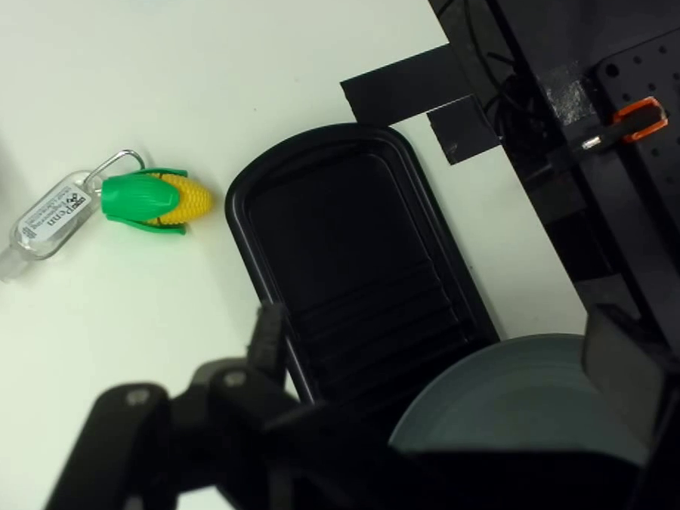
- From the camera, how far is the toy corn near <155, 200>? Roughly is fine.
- 38cm
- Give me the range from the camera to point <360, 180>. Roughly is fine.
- 44cm
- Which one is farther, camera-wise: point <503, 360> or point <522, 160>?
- Point <522, 160>
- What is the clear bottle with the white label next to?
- The clear bottle is next to the green and yellow toy corn.
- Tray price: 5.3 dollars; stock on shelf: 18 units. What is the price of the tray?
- 5.3 dollars
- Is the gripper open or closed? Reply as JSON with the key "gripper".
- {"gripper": "open"}
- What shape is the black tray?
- A long rectangle with rounded corners
